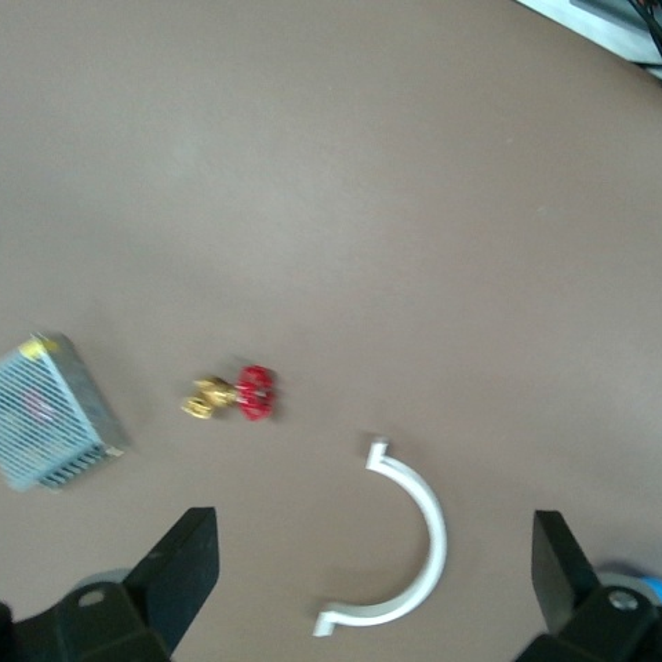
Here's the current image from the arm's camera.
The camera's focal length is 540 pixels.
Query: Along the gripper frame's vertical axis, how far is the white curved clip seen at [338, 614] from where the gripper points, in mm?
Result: Go 234mm down.
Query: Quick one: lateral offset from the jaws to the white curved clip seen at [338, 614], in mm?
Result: Maybe 58mm left.
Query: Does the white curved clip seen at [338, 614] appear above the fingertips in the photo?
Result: No.
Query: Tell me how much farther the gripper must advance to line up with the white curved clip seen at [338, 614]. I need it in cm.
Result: The white curved clip seen at [338, 614]: 32.7cm.
